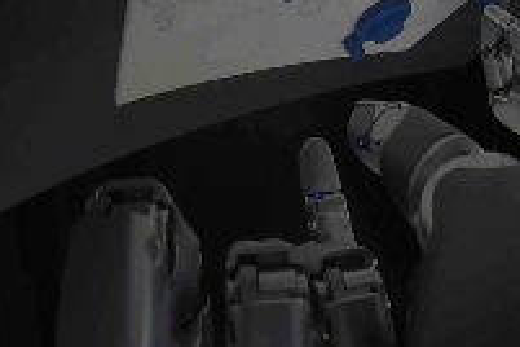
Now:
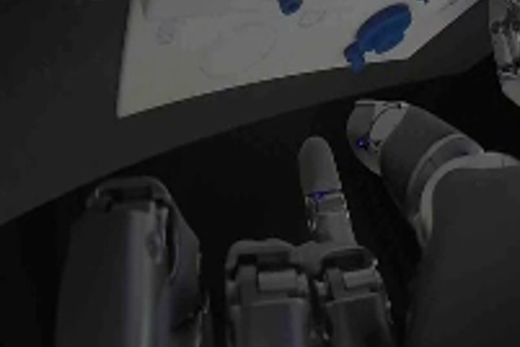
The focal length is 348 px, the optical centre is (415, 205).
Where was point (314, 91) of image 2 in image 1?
[313, 82]
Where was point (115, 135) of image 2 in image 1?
[113, 127]
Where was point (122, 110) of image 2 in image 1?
[121, 97]
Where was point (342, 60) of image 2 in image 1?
[342, 50]
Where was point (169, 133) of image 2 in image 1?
[167, 122]
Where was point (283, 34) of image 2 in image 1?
[282, 22]
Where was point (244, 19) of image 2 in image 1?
[244, 6]
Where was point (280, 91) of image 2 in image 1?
[279, 81]
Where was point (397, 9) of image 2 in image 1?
out of view
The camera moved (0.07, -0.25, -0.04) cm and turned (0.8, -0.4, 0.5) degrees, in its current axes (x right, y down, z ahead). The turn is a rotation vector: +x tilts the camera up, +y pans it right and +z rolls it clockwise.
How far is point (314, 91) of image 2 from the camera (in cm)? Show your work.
Match in image 1: (313, 82)
Lens distortion: too large to triangulate
Depth ≈ 43.7 cm
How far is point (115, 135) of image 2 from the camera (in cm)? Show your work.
Match in image 1: (113, 127)
Lens distortion: too large to triangulate
Depth ≈ 22.0 cm
